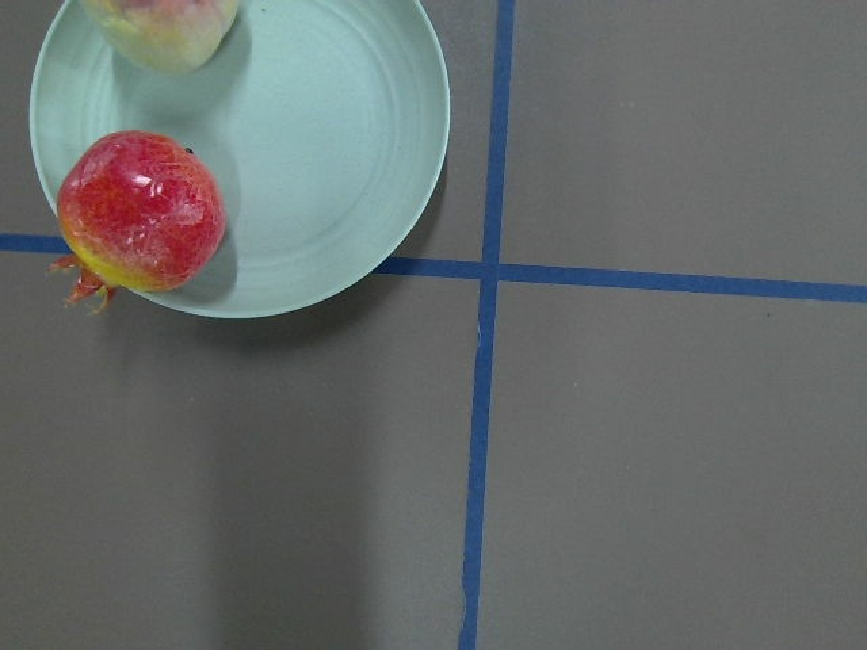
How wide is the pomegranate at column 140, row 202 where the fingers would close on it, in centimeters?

Approximately 7.5 cm.

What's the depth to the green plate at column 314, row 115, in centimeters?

Roughly 36.9 cm from the viewpoint.

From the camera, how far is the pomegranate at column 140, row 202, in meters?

Close to 0.293 m.

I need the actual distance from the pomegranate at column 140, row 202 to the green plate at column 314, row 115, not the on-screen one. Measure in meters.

That's roughly 0.121 m.

